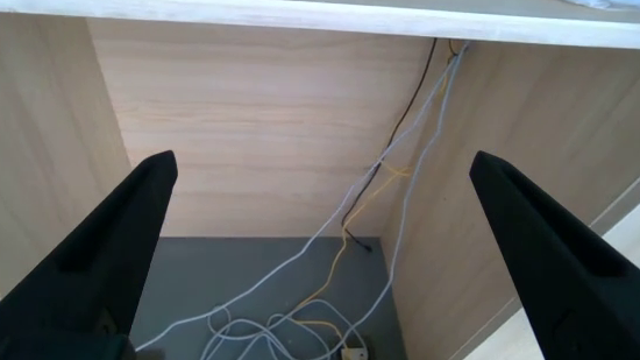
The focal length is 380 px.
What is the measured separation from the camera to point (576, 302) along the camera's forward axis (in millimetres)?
85

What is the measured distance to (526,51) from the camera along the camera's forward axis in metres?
0.589

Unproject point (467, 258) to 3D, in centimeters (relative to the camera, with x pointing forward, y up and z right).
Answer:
(73.4, -14.8, 27.3)

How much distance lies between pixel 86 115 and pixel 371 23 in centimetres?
57.6

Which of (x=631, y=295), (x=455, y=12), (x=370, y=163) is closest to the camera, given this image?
(x=631, y=295)

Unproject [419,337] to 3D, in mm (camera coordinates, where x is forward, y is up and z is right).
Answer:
(927, -377, 234)

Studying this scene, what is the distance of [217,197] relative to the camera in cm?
99.0

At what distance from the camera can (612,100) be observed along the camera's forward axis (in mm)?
460

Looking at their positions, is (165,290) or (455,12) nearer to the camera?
(455,12)

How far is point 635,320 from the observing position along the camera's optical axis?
0.244 feet

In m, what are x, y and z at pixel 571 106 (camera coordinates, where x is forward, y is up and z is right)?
(0.510, 0.094, 0.321)

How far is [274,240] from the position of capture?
1.121 metres

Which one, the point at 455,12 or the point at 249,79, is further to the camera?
the point at 249,79

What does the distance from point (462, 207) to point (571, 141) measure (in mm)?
266

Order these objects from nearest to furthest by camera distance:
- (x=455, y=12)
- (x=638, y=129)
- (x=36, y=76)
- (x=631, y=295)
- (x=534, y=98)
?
(x=631, y=295)
(x=455, y=12)
(x=638, y=129)
(x=36, y=76)
(x=534, y=98)

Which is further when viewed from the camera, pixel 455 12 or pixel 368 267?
pixel 368 267

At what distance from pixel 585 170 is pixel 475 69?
285 millimetres

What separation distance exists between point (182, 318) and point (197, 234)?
0.779ft

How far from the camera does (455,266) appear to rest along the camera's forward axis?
774 millimetres

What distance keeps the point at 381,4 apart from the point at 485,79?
485 mm

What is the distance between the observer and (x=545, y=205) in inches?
4.13

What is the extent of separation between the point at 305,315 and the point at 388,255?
0.289 meters

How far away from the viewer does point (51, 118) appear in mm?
532
